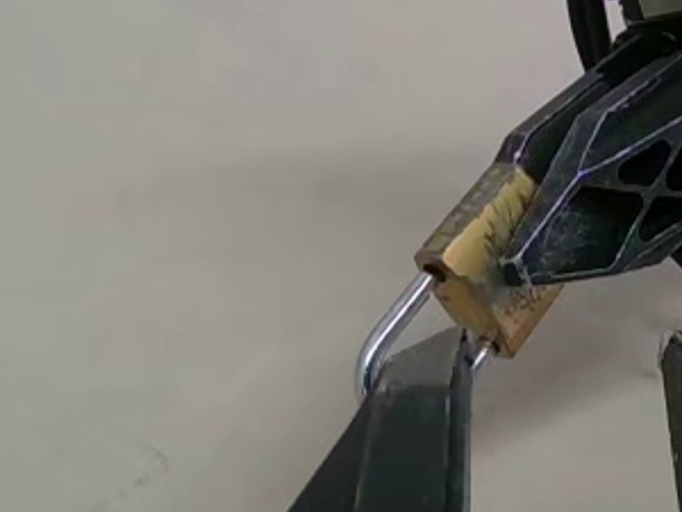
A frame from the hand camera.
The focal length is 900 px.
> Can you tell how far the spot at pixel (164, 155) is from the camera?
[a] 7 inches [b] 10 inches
[b]
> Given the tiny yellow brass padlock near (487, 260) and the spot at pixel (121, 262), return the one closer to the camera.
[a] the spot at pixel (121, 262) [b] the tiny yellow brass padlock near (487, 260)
[b]
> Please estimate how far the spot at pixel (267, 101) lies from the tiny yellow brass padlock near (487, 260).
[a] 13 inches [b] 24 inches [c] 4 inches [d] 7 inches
[d]
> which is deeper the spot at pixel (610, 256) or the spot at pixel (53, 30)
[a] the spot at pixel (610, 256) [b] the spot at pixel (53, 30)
[b]
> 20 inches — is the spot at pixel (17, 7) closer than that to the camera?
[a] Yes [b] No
[a]
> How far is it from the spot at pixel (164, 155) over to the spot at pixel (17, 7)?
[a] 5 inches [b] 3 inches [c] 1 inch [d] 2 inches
[b]
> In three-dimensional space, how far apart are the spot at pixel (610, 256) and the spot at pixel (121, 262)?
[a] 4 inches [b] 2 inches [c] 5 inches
[c]
